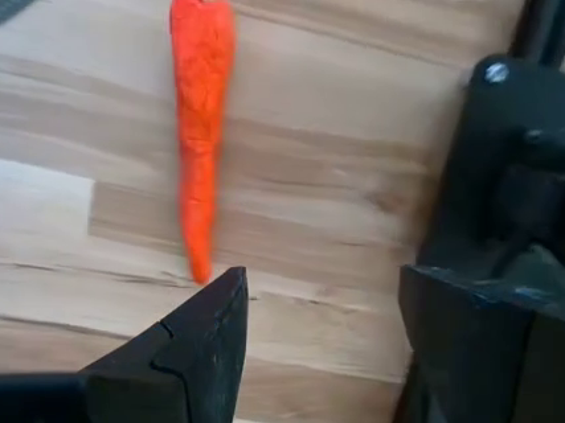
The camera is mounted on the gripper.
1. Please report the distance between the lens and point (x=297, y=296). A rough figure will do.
Roughly 26cm.
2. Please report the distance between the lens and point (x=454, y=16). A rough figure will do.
Roughly 23cm.
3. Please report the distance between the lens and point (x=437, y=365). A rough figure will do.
Roughly 9cm.
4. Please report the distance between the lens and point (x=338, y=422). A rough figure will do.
Roughly 28cm.
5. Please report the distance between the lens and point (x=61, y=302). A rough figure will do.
Roughly 25cm.
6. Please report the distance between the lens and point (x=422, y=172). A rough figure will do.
Roughly 25cm.
